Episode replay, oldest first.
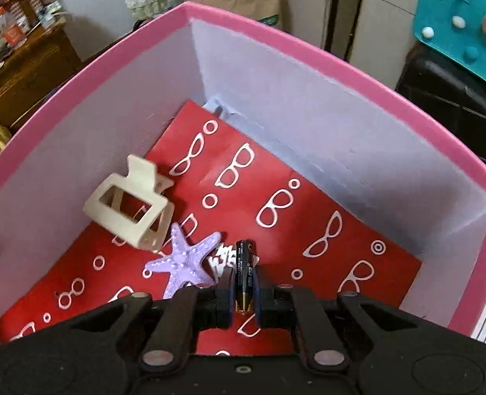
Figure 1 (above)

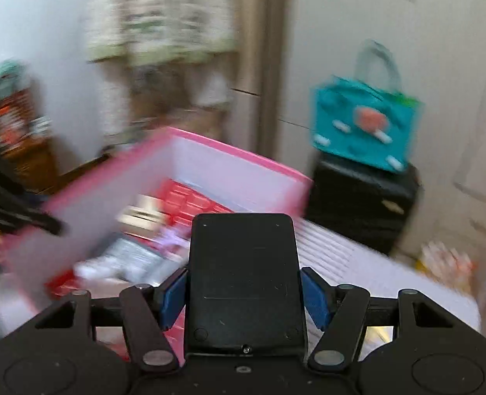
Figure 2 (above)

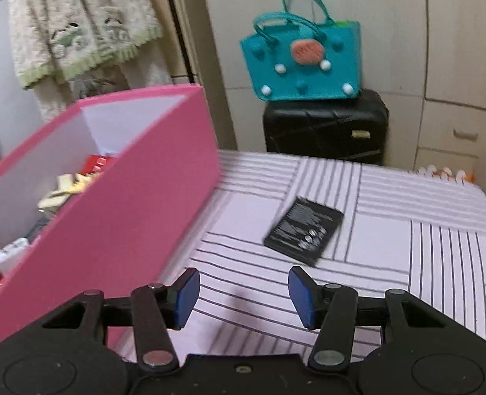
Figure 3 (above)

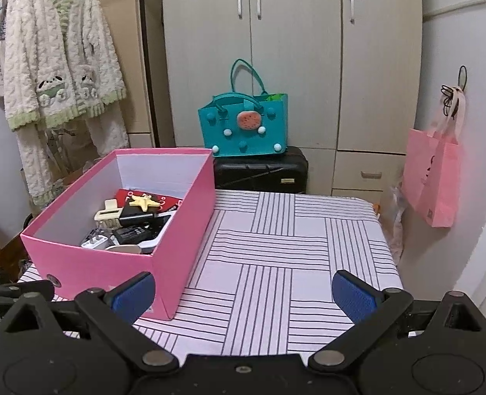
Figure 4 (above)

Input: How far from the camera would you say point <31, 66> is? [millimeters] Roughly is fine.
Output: 784
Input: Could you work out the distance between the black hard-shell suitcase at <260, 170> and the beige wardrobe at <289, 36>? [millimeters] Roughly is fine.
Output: 550
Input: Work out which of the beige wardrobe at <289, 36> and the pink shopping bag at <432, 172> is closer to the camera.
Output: pink shopping bag
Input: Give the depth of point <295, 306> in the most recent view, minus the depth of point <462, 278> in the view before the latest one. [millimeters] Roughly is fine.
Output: 170
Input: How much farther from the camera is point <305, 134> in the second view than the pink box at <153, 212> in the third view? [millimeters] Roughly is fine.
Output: 864
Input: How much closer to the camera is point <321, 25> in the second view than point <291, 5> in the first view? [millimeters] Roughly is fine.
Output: 135
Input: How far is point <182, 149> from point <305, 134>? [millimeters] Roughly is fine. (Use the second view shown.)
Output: 760
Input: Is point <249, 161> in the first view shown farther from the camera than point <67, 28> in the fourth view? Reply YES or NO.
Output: NO
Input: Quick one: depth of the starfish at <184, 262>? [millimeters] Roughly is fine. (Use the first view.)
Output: 173
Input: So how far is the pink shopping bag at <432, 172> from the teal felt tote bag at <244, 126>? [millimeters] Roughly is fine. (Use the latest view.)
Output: 662
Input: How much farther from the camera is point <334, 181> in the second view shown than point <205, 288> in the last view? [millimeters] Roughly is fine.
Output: 470
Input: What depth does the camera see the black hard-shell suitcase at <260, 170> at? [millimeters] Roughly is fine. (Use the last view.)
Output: 1059
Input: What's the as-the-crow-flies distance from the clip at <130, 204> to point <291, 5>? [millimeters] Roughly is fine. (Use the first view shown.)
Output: 1133
